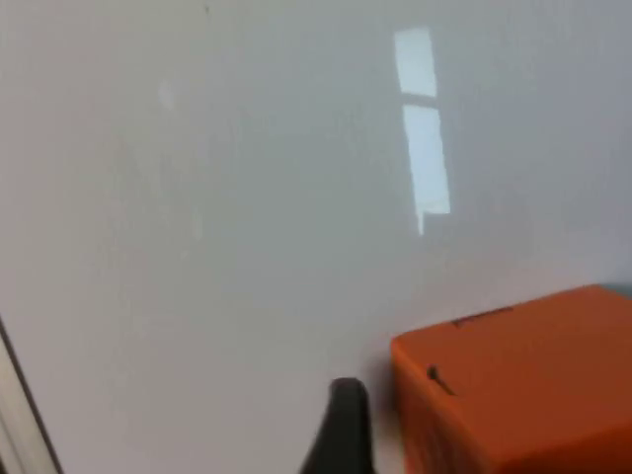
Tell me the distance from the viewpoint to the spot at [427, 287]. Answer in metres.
about 0.140 m
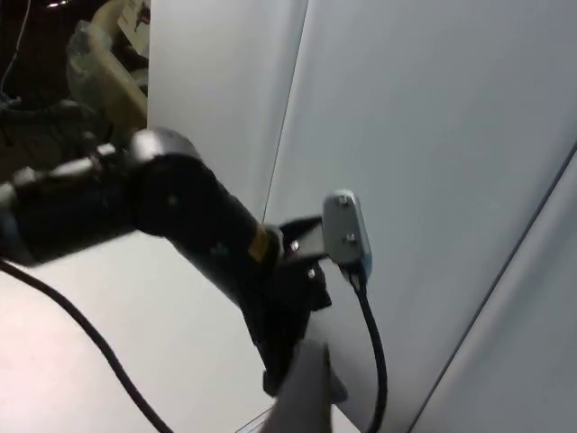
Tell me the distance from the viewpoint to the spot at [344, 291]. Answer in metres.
about 0.845 m
